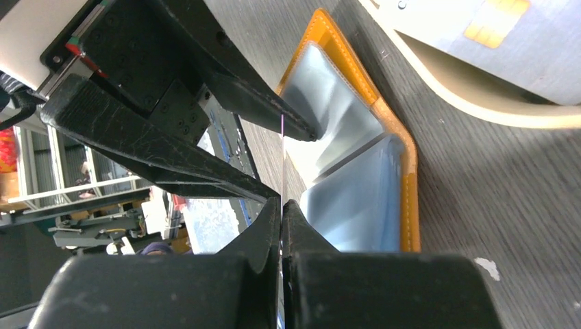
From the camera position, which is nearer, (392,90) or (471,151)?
(471,151)

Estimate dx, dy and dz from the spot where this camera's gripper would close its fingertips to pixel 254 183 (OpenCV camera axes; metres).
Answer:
(-0.015, -0.010, 0.015)

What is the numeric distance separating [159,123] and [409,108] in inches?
5.32

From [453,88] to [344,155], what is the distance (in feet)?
0.310

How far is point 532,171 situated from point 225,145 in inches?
12.96

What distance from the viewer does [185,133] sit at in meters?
0.192

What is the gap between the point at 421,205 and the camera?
143 mm

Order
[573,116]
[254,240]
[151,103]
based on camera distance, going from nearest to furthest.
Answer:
[573,116] < [254,240] < [151,103]

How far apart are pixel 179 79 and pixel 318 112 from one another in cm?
8.3

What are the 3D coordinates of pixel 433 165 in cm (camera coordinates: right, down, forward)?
(6.6, -0.1, 13.4)

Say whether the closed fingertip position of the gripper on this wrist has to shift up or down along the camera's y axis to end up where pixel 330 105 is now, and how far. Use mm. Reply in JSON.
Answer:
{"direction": "up", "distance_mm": 53}

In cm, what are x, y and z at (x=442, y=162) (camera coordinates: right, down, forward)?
(6.8, -0.2, 12.9)

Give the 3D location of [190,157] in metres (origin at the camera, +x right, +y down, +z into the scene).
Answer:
(-0.049, -0.005, 0.150)

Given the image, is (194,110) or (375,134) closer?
(375,134)

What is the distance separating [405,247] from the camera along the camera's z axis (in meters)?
0.132

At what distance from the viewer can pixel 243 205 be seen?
36.7 cm

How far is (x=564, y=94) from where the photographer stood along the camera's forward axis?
6.9cm

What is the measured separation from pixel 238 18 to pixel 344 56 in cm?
17.4

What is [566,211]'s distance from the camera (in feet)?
0.311

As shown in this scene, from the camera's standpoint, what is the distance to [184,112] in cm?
18.4

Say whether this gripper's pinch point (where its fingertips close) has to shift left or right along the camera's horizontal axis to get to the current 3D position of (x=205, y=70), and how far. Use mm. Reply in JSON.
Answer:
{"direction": "left", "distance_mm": 44}

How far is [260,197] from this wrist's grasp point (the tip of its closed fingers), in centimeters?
2.4

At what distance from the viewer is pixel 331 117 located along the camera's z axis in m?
0.169

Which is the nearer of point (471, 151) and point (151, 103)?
point (471, 151)

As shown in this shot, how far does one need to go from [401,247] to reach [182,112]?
0.144 m

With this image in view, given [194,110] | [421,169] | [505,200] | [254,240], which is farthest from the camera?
[194,110]

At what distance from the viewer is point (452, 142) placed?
12.4cm
